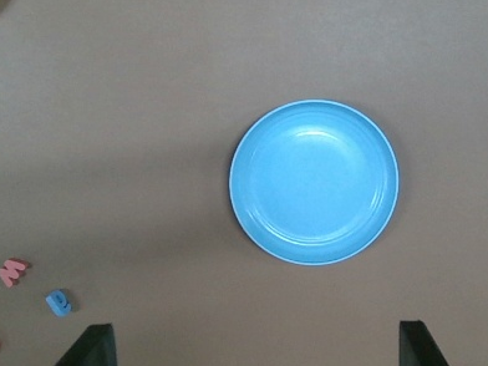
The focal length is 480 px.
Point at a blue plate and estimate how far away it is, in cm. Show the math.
Pixel: (314, 173)
Edges: (229, 182), (397, 182)
Size in pixels = 397 - 229 = 168 px
Actual size ≈ 19.8 cm
Depth = focal length × actual size / size in pixels = 480 × 19.8 / 168 = 56.6 cm
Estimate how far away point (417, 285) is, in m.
0.607
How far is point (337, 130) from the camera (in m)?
0.574
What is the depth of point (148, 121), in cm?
57.4
